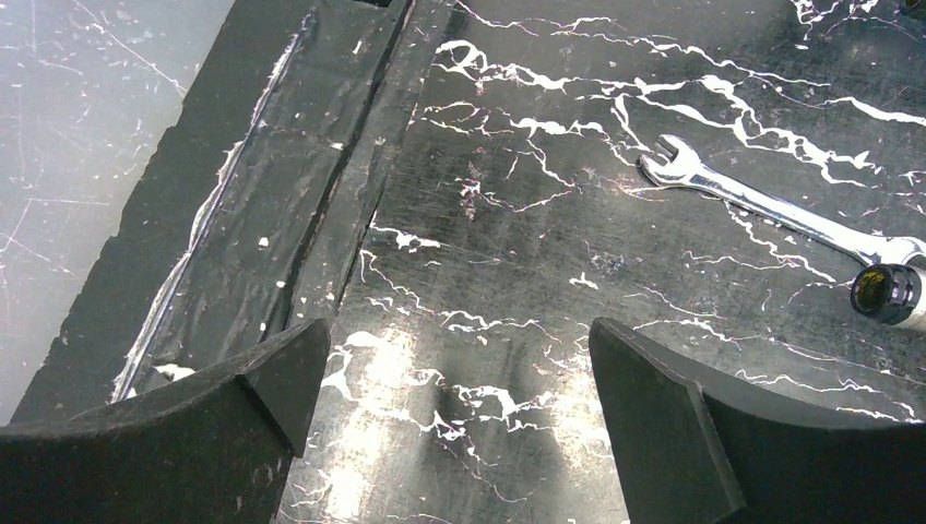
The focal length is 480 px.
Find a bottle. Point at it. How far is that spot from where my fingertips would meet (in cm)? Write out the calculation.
Where the fingertips would meet: pixel (457, 327), depth ~ 14.9 cm
Bottle: pixel (889, 300), depth ~ 21.1 cm
Ahead = object depth - fingertip depth = 21.1 - 14.9 = 6.2 cm
Right of the fingertips ~ 19.4 cm
Down from the fingertips ~ -0.4 cm
Distance = sqrt(ahead**2 + right**2 + down**2) = sqrt(6.2**2 + 19.4**2 + (-0.4)**2) = 20.4 cm
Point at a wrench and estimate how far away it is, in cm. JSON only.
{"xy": [873, 250], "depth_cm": 26.7}
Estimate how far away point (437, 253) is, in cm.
28.2
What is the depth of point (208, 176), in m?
0.302
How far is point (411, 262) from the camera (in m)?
0.282
